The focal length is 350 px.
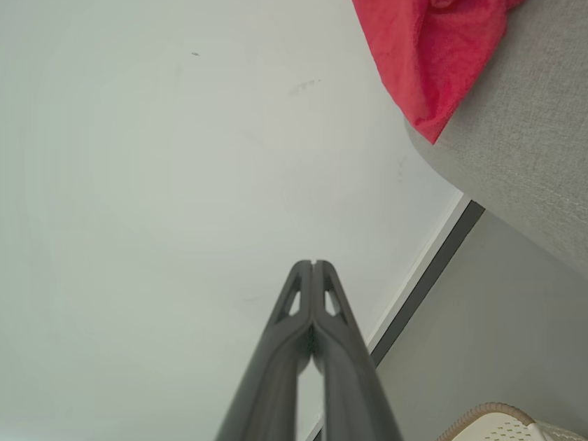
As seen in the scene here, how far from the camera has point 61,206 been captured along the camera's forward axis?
60.9 centimetres

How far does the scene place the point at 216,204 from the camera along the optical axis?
627mm

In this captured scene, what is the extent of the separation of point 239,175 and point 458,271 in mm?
488

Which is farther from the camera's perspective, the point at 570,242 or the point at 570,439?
the point at 570,439

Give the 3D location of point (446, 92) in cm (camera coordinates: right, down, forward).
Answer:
(11.4, -9.6, 25.3)

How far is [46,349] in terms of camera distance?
0.733m

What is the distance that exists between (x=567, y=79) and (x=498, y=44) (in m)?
0.081

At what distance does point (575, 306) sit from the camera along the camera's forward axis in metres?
0.443

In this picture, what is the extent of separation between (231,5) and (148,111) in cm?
20.0

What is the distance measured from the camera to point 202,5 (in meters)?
0.504

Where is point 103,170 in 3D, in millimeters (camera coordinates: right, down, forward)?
(-315, -82, 590)

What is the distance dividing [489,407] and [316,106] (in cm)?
49.2

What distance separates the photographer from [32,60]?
51.5 centimetres

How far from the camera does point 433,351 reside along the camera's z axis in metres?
0.683

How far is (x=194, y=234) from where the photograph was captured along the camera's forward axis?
2.126ft

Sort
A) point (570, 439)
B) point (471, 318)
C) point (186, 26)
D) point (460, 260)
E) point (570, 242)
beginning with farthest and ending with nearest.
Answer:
1. point (460, 260)
2. point (471, 318)
3. point (186, 26)
4. point (570, 439)
5. point (570, 242)

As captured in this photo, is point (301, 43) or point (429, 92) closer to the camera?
point (429, 92)

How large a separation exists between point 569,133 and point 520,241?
0.466 meters

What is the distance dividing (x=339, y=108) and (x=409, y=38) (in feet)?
1.125

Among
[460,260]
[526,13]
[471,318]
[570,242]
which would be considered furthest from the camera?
[460,260]

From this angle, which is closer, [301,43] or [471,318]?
[301,43]

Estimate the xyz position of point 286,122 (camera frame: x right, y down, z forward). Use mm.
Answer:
(-12, -161, 577)

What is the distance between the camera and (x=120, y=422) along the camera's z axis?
0.845 m
